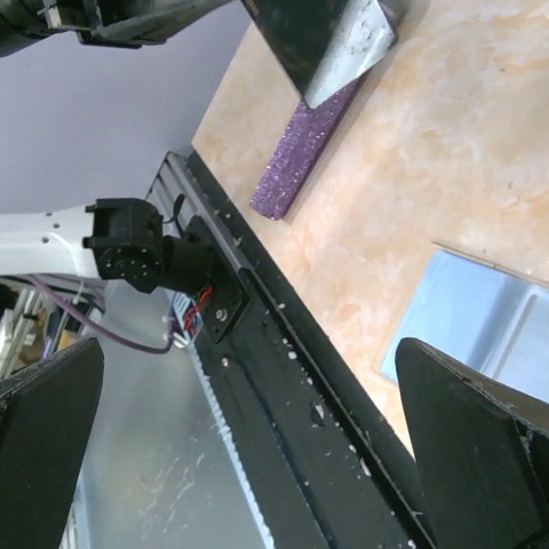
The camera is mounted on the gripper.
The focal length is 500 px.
**Question:** Determine whether the card holder at <520, 343> is positioned to the right of the gripper in the frame.
**Answer:** Yes

**Question:** how far forward along the approach axis is the card holder at <520, 343> relative to the finger tips
**Answer:** Approx. 7.3 cm

